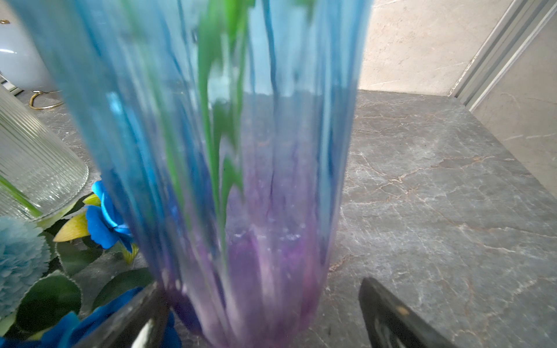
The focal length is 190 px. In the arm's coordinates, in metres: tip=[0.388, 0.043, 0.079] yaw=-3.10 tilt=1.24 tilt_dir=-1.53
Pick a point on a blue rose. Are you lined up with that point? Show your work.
Blue rose: pixel (64, 335)
Spot straight below the gripper: (267, 316)
Gap right in the picture ~ -0.098 m
Gap up in the picture ~ -0.018 m
Picture right, in the arm's axes = (cos(yaw), sin(yaw)) = (cos(-3.10), sin(-3.10)) = (-0.999, -0.042)
Picture up, in the arm's axes = (-sin(yaw), cos(yaw)) = (0.042, -0.999)
Move = gap right * picture right + gap up * picture up = -0.098 * (-0.999, -0.042) + (-0.018) * (0.042, -0.999) = (0.097, 0.022) m
Target = tip + move = (0.388, 0.043) + (0.097, 0.022) = (0.485, 0.065) m
Length of the move = sqrt(0.097**2 + 0.022**2) = 0.099 m
Lined up (within 0.02 m)? 0.099 >= 0.02, so no
